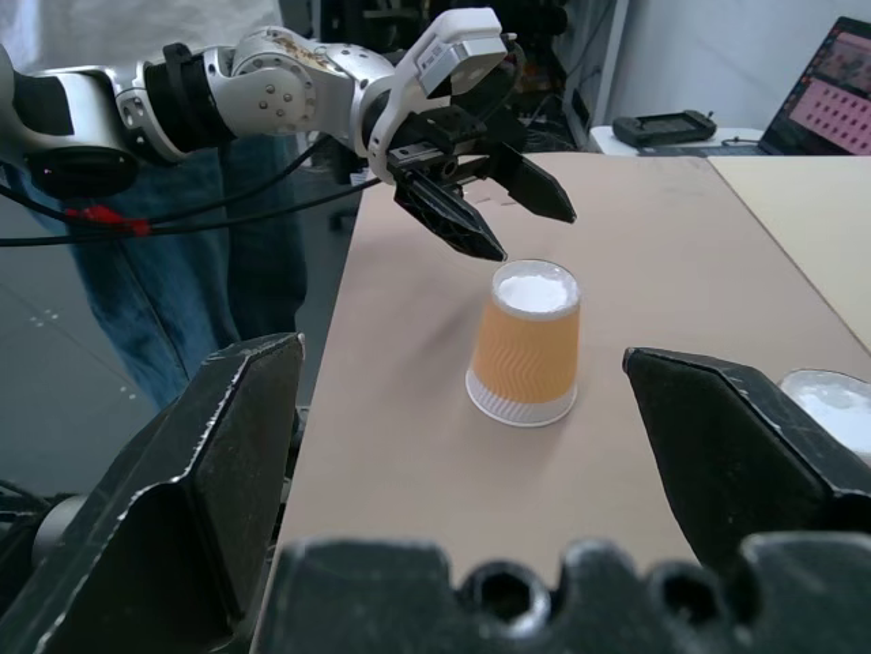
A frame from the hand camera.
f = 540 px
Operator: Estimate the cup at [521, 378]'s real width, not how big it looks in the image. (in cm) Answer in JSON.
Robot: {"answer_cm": 5.8}
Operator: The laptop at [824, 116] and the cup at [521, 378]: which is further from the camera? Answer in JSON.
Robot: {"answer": "laptop"}
